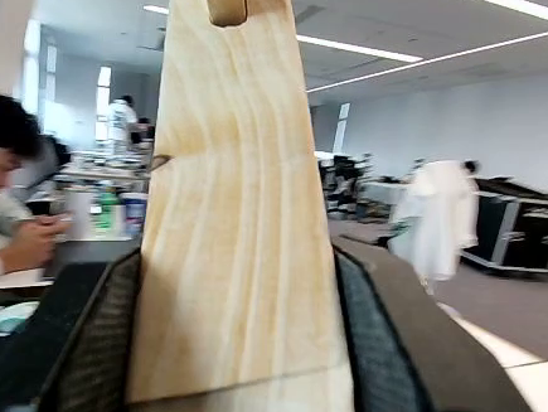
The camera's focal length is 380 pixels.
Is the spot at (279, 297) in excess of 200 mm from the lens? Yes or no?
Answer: no
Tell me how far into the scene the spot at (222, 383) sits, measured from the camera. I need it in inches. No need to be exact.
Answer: 3
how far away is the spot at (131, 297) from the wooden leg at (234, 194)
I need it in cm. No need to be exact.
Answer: 3
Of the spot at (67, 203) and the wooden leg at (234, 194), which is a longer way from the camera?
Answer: spot at (67, 203)
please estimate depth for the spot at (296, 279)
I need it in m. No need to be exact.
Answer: 0.08
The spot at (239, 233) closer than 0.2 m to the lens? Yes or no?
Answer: yes
